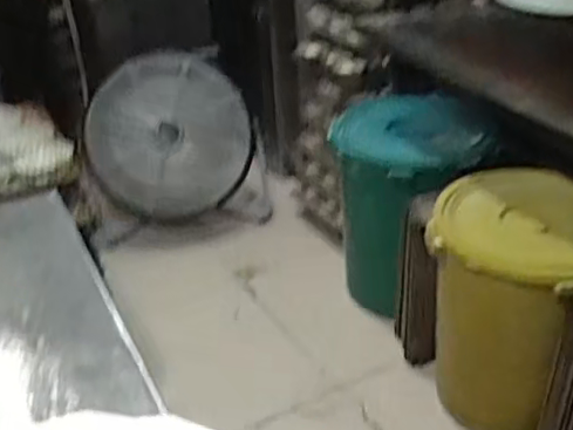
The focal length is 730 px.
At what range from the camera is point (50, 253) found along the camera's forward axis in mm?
1043

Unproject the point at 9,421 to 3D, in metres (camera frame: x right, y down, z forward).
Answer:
(-0.283, 0.212, 0.757)

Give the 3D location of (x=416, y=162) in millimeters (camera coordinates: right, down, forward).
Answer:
(328, -132, 1828)

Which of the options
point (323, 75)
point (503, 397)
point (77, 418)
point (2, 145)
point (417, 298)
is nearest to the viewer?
point (77, 418)

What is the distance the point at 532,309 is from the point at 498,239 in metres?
0.172

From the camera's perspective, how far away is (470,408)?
1.602m

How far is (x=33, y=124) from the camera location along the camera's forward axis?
56.49 inches

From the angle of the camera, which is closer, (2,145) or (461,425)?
(2,145)

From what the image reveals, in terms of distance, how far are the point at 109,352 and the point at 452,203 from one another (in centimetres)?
98.6

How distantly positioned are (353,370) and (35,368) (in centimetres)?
132.0

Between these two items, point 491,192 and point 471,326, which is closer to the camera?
point 471,326

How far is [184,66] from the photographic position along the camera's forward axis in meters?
2.522

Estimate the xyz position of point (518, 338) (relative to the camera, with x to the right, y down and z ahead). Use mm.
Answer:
(482, 255, 1474)

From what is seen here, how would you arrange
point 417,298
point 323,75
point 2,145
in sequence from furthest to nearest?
point 323,75, point 417,298, point 2,145

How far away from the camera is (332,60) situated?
2282 millimetres

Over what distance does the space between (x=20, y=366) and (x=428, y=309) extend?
46.53 inches

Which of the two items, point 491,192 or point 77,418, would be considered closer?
point 77,418

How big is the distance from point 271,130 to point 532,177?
1.129m

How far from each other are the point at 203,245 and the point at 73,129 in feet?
2.793

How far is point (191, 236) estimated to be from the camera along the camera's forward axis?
2.395 metres

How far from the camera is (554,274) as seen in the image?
1.378 metres

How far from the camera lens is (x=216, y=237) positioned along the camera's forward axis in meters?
2.405

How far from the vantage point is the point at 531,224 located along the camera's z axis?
5.085 ft
